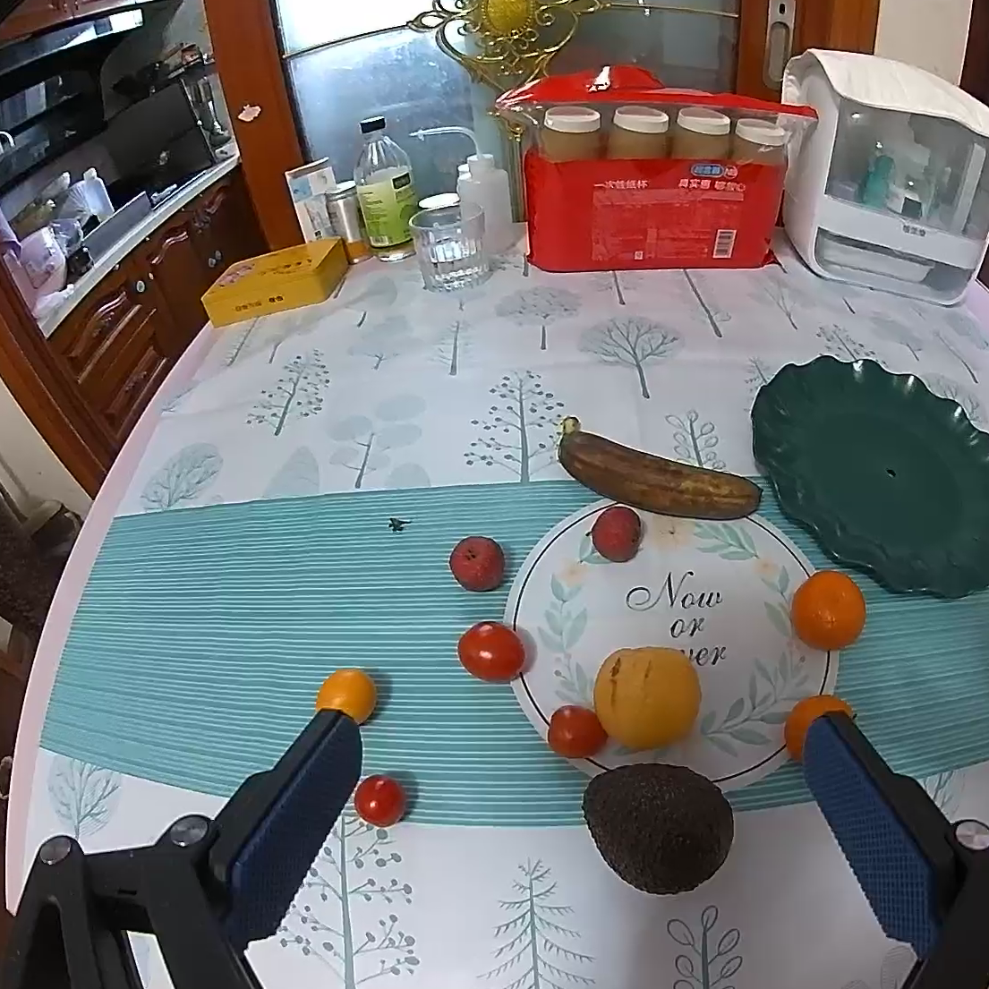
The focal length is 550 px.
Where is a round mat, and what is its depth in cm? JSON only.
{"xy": [673, 583], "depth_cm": 33.7}
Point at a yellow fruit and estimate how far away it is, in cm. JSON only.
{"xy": [649, 699], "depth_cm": 24.7}
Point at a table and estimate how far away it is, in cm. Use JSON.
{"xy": [669, 984], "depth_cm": 21.0}
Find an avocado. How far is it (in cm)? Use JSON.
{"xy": [659, 830], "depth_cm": 20.7}
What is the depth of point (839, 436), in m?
0.396
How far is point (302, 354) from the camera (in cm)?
49.7
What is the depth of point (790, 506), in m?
0.338
